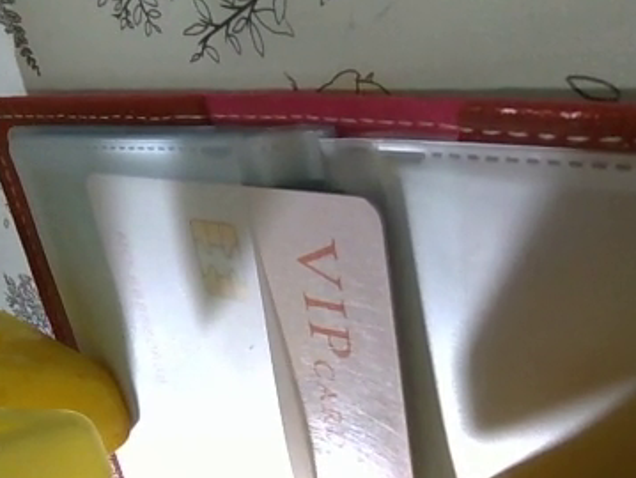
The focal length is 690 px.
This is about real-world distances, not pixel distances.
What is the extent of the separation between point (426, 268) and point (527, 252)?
0.013 metres

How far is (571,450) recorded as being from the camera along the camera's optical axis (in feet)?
0.254

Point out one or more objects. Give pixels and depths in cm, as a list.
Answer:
- pale VIP card (332, 354): 9.2 cm

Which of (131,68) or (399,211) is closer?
(399,211)

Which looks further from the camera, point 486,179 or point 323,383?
point 323,383

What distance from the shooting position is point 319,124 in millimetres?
85

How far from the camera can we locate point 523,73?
69 millimetres

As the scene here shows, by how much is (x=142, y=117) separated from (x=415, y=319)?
2.03 inches

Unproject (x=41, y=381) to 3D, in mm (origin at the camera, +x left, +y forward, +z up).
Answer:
(50, 129, -26)

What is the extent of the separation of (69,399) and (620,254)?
10.3 cm

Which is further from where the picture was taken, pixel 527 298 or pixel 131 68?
pixel 131 68

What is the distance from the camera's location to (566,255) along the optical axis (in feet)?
0.228

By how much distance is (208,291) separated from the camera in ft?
0.337

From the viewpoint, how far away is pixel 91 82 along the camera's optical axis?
0.391ft

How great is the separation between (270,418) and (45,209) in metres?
0.054

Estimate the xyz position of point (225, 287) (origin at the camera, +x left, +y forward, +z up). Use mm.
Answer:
(13, 100, -7)

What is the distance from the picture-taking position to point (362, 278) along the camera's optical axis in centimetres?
8.3

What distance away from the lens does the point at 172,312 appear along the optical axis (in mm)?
112
